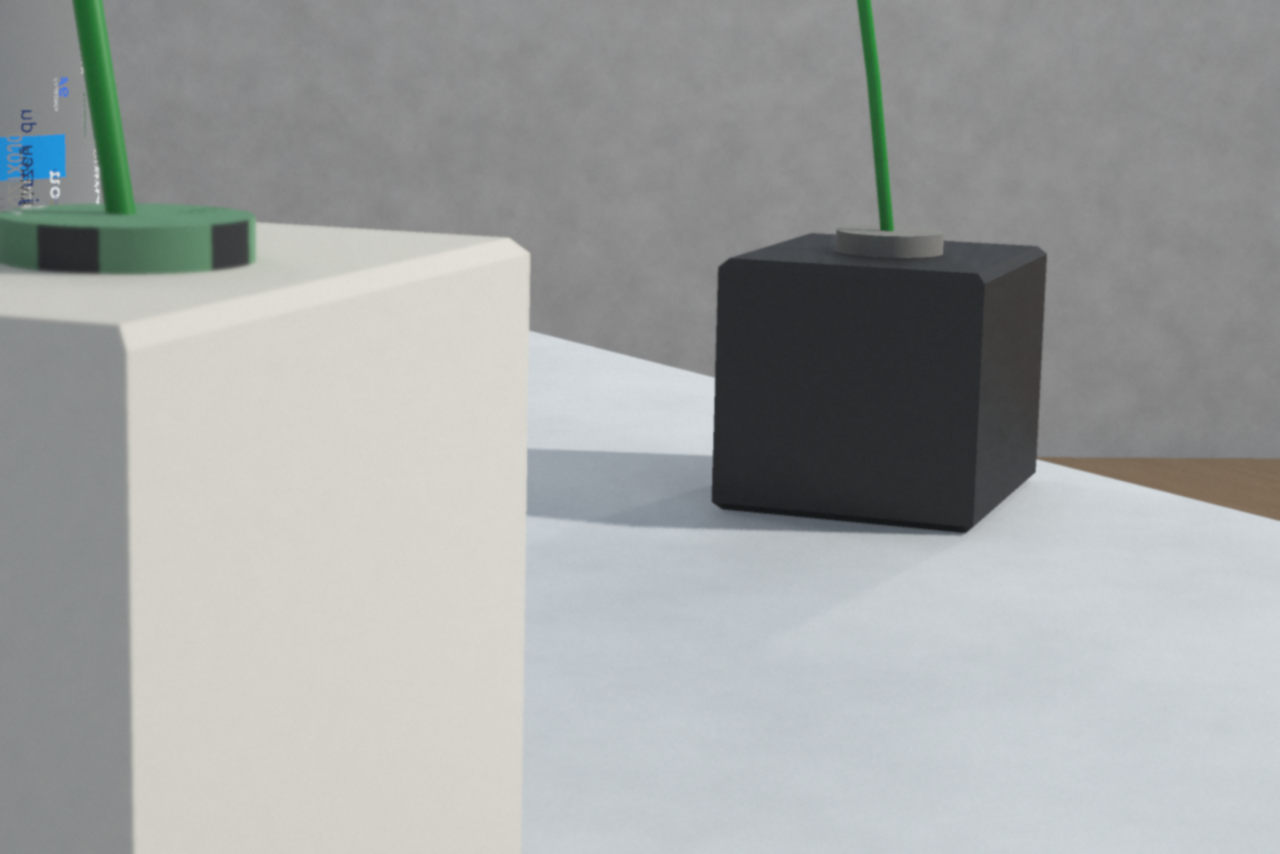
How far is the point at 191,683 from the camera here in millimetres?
239

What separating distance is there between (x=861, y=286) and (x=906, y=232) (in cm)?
3.5

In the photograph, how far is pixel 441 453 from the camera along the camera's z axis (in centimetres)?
28.9

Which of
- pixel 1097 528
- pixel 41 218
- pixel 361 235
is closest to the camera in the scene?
pixel 41 218

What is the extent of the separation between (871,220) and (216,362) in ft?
13.256

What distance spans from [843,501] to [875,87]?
0.098 meters

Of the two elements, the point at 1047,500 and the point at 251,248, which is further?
the point at 1047,500

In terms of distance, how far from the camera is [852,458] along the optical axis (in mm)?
566

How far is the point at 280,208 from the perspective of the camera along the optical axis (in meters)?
4.149

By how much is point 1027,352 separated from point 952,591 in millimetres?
111

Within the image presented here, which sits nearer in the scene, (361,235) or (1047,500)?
(361,235)

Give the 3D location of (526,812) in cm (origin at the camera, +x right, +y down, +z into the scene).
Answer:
(-1.7, 5.7, 36.7)

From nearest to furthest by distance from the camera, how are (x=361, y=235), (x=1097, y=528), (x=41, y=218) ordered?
(x=41, y=218) → (x=361, y=235) → (x=1097, y=528)

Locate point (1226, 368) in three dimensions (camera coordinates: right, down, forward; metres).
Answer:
(1.020, -0.102, 4.342)

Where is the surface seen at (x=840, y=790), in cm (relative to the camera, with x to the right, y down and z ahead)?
(3.1, 5.5, 38.1)

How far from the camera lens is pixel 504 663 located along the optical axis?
1.024 ft

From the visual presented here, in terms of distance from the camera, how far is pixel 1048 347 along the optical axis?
14.132ft

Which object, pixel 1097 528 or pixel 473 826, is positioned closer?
pixel 473 826

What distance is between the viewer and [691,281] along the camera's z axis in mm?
4232

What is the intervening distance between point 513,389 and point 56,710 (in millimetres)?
91

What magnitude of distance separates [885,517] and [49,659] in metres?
0.352

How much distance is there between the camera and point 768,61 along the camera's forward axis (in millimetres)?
4177

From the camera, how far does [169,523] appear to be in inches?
9.15
